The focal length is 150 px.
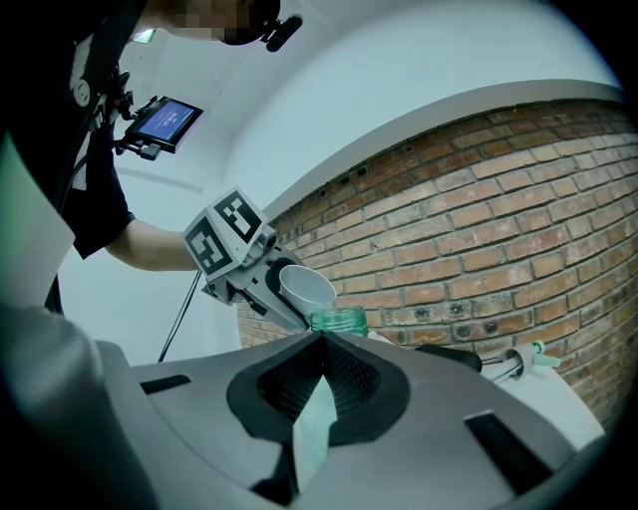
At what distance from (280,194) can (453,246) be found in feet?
2.021

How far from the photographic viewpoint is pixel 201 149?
1.176 m

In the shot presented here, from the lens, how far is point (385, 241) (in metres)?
0.440

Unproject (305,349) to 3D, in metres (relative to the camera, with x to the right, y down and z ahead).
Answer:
(-0.012, 0.059, 0.086)

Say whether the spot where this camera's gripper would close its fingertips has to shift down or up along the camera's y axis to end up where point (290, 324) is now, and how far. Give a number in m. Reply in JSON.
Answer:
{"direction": "down", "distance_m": 0.029}

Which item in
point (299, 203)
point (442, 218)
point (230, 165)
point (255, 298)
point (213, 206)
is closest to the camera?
point (213, 206)

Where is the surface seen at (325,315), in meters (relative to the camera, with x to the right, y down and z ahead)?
(0.001, 0.063, 0.156)

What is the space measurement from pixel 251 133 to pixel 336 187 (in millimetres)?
1108

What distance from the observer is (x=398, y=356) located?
7.0 centimetres

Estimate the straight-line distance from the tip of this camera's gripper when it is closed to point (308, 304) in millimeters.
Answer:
68

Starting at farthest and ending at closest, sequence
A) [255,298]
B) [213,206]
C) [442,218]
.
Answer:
[442,218] > [255,298] > [213,206]

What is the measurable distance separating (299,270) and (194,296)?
1281 millimetres

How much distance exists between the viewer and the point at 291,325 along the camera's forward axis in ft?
0.565

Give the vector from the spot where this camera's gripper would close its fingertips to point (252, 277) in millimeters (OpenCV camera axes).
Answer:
(-75, -30, 55)

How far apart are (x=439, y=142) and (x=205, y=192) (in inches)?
71.10

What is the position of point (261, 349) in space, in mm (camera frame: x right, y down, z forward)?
(-38, 56, 79)

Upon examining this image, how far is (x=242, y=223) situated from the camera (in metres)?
0.147

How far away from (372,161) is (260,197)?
53.6 centimetres

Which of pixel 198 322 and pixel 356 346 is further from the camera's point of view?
pixel 198 322

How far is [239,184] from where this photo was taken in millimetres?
931

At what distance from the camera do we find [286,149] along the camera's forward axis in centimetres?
59.5

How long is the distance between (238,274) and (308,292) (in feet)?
0.344

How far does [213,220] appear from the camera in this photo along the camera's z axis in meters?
0.115

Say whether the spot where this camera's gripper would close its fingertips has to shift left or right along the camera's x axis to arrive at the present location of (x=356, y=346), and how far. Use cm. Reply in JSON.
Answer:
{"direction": "right", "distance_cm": 2.7}

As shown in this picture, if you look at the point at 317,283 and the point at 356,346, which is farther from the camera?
the point at 317,283

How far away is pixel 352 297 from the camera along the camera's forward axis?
49.2 cm

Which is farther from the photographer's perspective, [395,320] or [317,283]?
[395,320]
